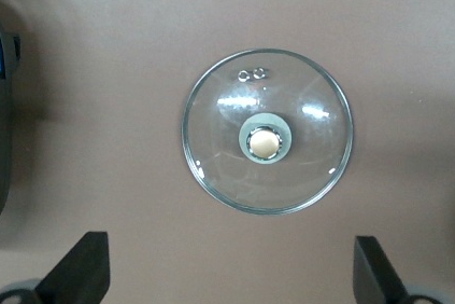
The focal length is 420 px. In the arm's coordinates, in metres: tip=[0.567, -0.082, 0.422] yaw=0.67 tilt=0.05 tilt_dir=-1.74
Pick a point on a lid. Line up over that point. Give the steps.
Lid: pixel (268, 125)
Going straight down, the gripper lands at: (263, 107)
Gap right in the picture ≈ 0.008 m
Gap up in the picture ≈ -0.018 m
Picture right, in the arm's axes = (cos(yaw), sin(yaw)) = (cos(0.67), sin(0.67)) = (0.784, 0.621)
Picture up, in the arm's axes = (-sin(yaw), cos(yaw)) = (-0.621, 0.784)
Move = gap right × picture right + gap up × picture up = 0.008 × (0.784, 0.621) + (-0.018) × (-0.621, 0.784) = (0.017, -0.009) m
Goal = tip + move = (0.567, -0.082) + (0.017, -0.009) = (0.584, -0.091) m
Length of the move = √(0.017² + (-0.009)²) = 0.019 m
Lined up to begin with (within 0.02 m)? 0.019 < 0.02, so yes
